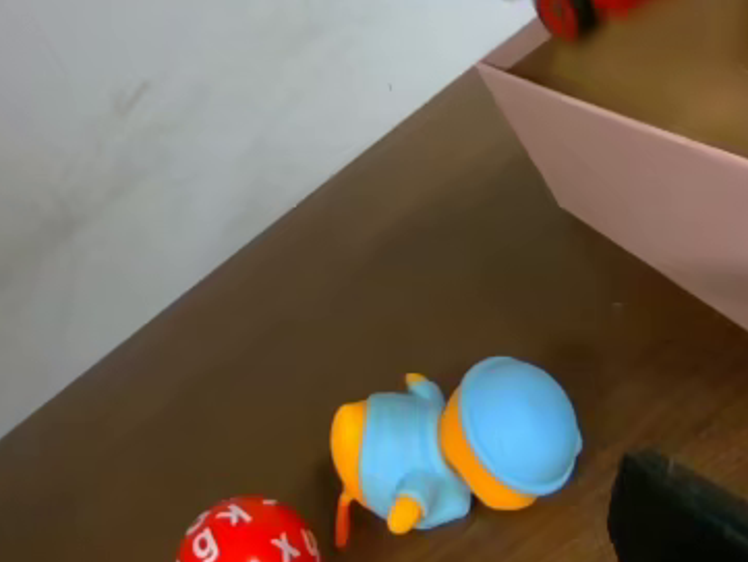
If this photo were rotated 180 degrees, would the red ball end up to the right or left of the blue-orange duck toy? Right.
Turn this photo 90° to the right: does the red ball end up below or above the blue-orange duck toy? Above.
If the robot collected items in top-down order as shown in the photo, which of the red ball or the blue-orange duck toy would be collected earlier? The blue-orange duck toy.
